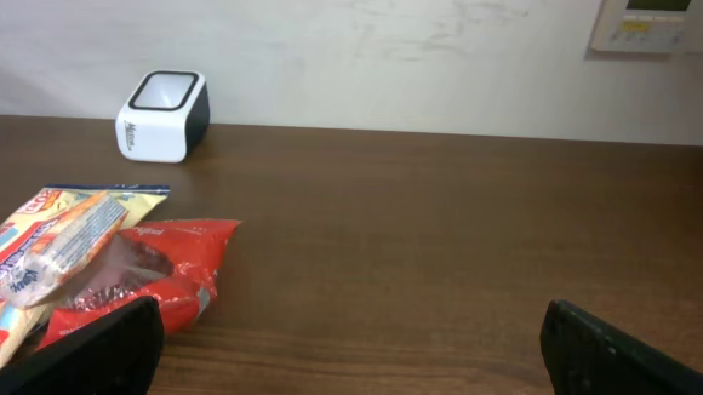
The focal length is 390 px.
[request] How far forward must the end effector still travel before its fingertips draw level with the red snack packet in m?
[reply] 0.17m
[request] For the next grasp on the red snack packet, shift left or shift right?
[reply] left
